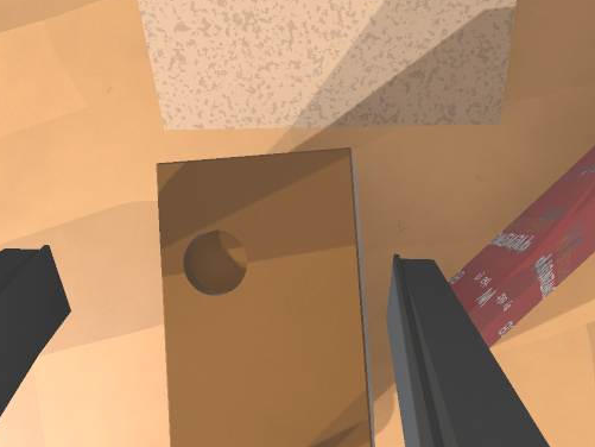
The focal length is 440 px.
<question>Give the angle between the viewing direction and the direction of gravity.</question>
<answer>9 degrees</answer>
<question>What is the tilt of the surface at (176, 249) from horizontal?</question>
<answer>0 degrees</answer>
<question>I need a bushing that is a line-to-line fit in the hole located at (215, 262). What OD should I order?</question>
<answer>0.015 m</answer>
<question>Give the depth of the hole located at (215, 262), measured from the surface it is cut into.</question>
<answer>0.004 m</answer>
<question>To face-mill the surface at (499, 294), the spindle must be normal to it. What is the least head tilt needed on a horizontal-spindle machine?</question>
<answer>33 degrees</answer>
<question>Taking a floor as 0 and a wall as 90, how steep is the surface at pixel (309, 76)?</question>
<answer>28 degrees</answer>
